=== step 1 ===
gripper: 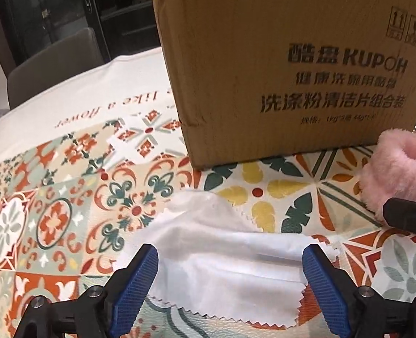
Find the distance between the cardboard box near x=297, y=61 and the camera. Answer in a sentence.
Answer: That's 11.1 cm.
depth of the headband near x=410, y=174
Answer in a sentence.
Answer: Its depth is about 9.2 cm.
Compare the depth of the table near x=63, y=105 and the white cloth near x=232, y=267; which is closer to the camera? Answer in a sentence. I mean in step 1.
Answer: Pretty sure it's the white cloth.
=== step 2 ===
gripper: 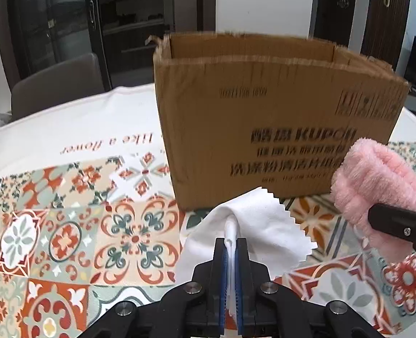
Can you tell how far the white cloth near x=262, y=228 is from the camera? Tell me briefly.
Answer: Close to 11.3 cm.
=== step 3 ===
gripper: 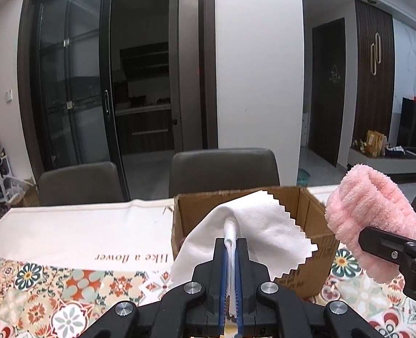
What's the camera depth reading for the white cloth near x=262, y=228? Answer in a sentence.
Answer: I'd say 11.4 cm.
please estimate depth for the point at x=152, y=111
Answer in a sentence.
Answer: It's roughly 326.3 cm from the lens.
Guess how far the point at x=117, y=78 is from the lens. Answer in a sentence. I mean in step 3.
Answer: I'd estimate 324.0 cm.
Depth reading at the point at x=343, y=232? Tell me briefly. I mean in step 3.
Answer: Looks like 13.7 cm.
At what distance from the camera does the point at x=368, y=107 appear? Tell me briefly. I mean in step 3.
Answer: 211.2 cm from the camera.
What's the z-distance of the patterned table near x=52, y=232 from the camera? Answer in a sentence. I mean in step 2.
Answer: It's about 21.4 cm away.
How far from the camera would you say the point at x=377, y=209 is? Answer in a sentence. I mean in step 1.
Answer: I'd say 11.8 cm.
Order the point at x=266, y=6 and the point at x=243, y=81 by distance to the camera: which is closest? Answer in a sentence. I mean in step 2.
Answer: I'd say the point at x=243, y=81.
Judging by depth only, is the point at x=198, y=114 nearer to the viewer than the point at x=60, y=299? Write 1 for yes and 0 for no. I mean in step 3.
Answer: 0
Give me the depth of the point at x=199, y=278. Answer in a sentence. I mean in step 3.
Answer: It's 8.3 cm away.
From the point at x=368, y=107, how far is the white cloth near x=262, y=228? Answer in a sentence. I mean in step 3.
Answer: It comes to 285.8 cm.
